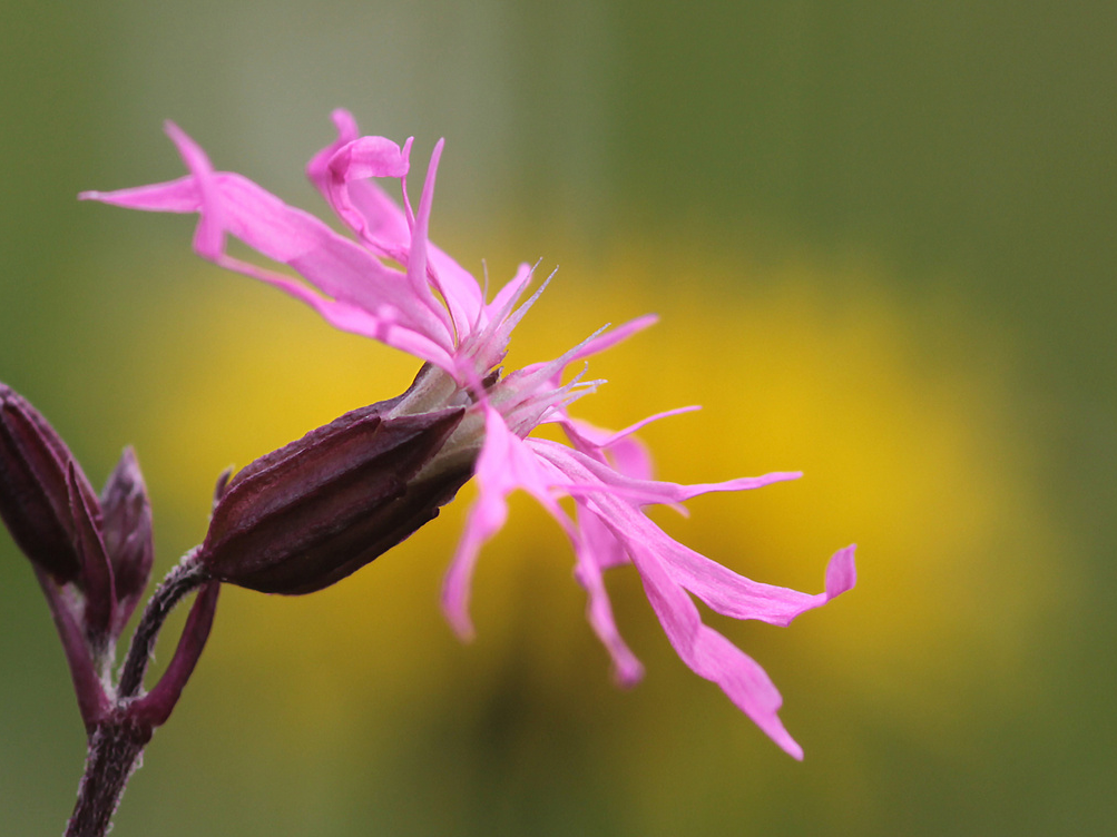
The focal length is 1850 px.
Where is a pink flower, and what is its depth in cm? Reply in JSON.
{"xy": [497, 403], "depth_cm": 6.3}
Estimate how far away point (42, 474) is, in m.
0.06
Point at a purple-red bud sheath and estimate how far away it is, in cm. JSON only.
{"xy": [35, 486], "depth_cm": 5.8}
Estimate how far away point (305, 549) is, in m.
0.06
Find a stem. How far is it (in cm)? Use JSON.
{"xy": [157, 620], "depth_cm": 5.6}
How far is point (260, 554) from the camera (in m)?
0.06
